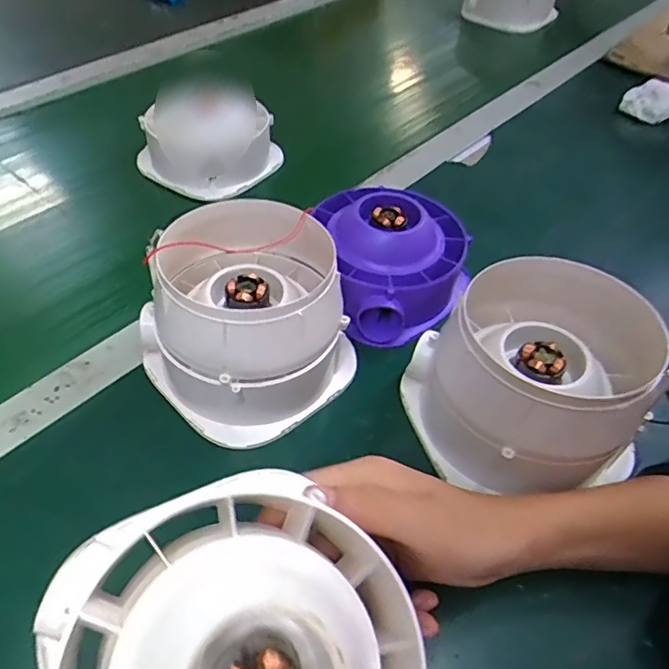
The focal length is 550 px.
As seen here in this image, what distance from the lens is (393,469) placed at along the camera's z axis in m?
0.27

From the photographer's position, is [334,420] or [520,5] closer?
[334,420]

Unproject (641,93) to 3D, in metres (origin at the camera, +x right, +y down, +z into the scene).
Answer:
(0.365, -0.286, 0.700)

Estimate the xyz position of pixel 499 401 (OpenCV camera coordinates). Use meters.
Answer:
(0.090, 0.037, 0.307)

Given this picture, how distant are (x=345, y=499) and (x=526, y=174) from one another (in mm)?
449

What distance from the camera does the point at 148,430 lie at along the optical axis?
1.193ft

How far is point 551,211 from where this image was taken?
564 mm

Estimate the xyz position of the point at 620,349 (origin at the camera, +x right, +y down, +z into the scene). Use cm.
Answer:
(18.3, 1.1, 36.6)

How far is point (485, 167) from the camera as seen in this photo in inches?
23.20

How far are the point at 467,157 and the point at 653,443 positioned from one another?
1.290ft

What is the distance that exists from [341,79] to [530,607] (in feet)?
3.65

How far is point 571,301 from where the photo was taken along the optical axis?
0.38 m

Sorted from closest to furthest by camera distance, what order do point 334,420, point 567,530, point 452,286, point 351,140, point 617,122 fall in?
1. point 567,530
2. point 334,420
3. point 452,286
4. point 617,122
5. point 351,140

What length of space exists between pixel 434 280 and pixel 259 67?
99.7 centimetres

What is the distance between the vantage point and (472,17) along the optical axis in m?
0.91

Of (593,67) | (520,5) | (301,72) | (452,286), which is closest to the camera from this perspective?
(452,286)

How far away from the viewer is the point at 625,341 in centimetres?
35.9

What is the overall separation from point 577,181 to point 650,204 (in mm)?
72

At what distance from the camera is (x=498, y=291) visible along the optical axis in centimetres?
39.6

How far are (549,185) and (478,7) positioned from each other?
1.572ft

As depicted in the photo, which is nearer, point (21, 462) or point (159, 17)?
point (21, 462)

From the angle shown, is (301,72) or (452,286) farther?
(301,72)

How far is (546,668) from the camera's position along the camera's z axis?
0.937ft
